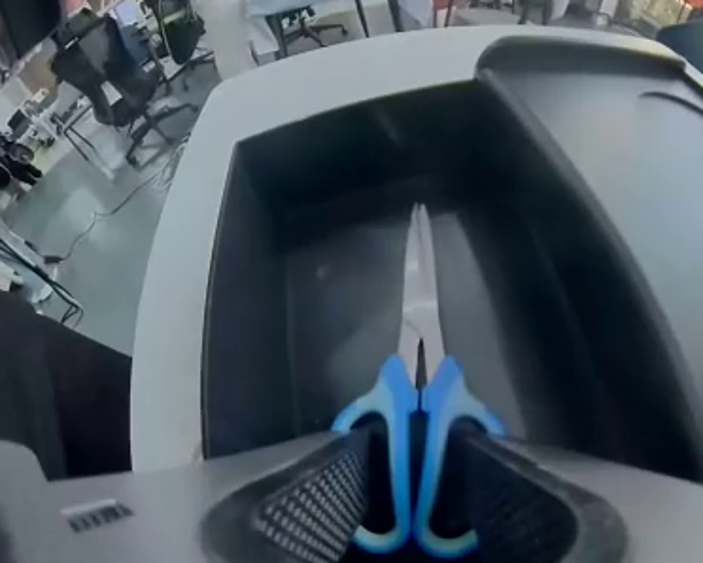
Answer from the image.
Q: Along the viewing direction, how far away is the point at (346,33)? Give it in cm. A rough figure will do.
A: 214
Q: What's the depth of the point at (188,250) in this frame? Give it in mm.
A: 208
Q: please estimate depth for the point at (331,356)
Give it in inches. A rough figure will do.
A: 6
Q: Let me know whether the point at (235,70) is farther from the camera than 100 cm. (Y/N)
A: Y
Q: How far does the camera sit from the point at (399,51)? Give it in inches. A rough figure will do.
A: 11
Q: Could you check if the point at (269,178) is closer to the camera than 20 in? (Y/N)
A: Y
